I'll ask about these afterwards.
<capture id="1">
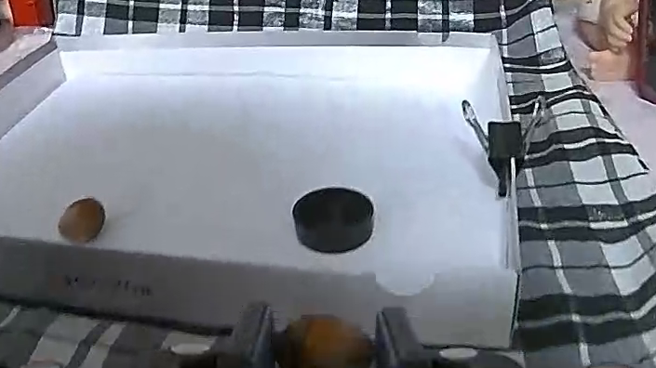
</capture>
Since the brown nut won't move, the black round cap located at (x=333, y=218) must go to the left in the image to meet it.
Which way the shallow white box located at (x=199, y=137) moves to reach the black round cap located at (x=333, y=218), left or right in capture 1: right.
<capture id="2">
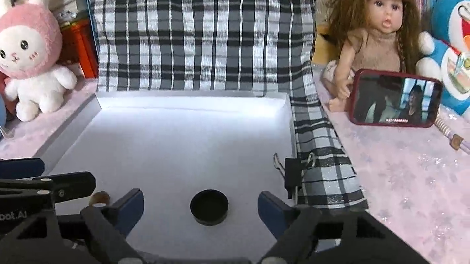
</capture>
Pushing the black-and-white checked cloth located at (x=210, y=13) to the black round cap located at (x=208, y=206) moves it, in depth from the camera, closer
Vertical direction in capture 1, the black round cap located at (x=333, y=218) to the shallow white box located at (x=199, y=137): up.
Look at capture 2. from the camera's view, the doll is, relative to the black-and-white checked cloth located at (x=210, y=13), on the right.
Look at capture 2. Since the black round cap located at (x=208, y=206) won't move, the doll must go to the left in the image to meet it.
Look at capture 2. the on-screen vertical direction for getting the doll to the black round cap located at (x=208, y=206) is down
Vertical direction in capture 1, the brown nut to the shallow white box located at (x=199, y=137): up.
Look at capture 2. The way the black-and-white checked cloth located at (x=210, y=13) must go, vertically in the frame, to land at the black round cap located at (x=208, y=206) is down.
